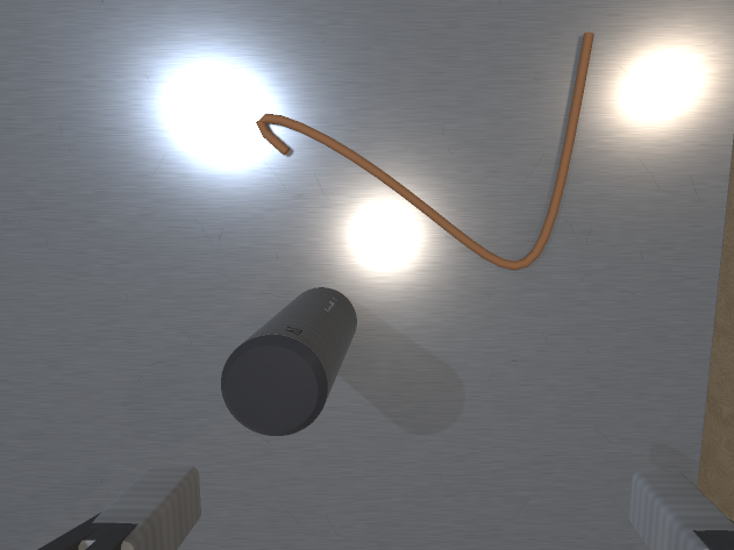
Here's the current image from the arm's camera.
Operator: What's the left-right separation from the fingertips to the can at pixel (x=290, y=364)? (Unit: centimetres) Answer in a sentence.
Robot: The lateral move that lines the hand up with the can at pixel (x=290, y=364) is 6.1 cm to the left.
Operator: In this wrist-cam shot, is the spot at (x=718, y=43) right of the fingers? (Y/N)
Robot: Y
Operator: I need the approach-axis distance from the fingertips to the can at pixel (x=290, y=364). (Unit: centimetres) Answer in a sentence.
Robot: The axial distance from the jaws to the can at pixel (x=290, y=364) is 14.1 cm.
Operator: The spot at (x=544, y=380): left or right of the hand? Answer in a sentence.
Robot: The side of the gripper that the spot at (x=544, y=380) is on is the right.
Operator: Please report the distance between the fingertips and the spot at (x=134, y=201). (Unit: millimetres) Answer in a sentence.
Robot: The distance from the fingertips to the spot at (x=134, y=201) is 347 mm.
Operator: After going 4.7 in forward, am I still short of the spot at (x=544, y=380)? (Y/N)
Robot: Y
